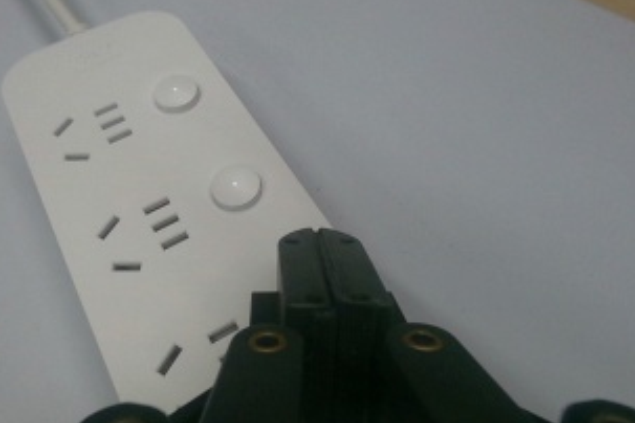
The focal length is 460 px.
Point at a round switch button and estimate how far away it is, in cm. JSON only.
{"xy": [179, 93], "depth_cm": 14.1}
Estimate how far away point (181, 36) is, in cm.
15.5
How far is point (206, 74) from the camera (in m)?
0.147
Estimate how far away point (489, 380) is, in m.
0.063
